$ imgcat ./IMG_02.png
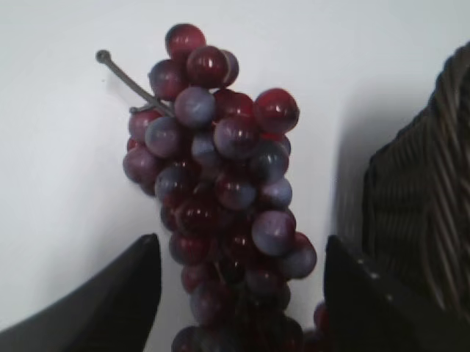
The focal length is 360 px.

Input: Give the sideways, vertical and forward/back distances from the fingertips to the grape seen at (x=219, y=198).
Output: left by 1.0 cm / up by 0.6 cm / forward by 3.6 cm
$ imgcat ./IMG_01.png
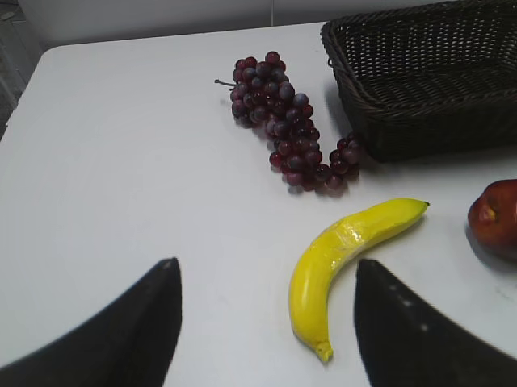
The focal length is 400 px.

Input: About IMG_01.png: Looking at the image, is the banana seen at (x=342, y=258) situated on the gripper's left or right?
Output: right
